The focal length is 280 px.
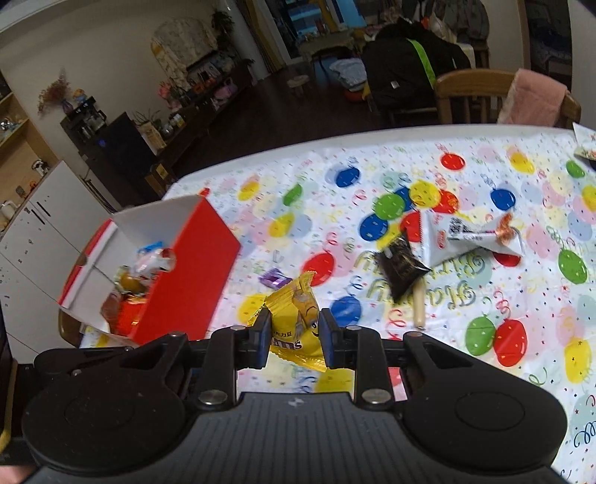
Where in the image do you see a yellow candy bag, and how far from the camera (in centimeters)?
(298, 320), 13.2 centimeters

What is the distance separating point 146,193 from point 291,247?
2.228 metres

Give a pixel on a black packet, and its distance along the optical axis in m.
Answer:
[402,265], 0.268 m

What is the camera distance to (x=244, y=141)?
2489mm

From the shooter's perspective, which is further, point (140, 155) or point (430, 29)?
point (140, 155)

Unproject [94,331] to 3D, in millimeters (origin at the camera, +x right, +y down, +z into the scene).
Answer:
(-399, 165, 432)

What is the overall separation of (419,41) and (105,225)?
5.943ft

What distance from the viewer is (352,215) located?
0.378m

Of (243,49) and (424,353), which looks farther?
(243,49)

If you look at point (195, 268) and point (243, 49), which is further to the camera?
point (243, 49)

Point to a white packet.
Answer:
(469, 239)

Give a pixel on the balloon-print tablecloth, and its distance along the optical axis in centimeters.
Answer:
(491, 338), 20.9 centimeters

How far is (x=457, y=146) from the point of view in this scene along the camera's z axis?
0.390 meters

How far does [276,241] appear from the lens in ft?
1.307

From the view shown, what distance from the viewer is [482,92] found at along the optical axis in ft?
1.750

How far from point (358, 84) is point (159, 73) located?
2267 millimetres

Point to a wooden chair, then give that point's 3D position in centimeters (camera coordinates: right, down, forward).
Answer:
(469, 92), at (46.6, -41.5, 54.9)

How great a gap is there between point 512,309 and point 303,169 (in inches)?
15.50

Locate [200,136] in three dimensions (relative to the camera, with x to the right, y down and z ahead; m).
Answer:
(-1.130, -1.360, 3.054)

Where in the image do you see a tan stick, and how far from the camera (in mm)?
(417, 304), 260 mm

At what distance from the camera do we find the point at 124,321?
323 mm

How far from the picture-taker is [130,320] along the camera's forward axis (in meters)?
0.321

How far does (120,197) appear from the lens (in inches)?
83.38
